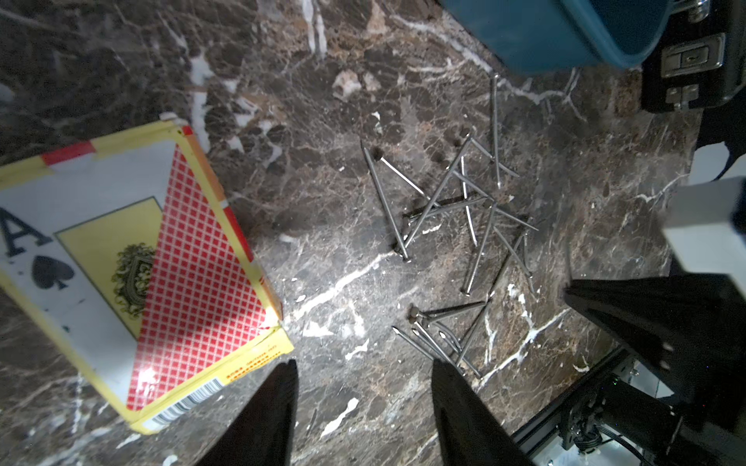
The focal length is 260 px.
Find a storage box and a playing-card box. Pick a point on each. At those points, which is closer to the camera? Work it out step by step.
Storage box: at (557, 36), depth ≈ 13.8 cm
Playing-card box: at (133, 261), depth ≈ 9.4 cm
Compare the depths: 9.4 < 13.8
Closer: playing-card box
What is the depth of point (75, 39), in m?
0.09
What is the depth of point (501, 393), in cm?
26.8
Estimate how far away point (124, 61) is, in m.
0.10
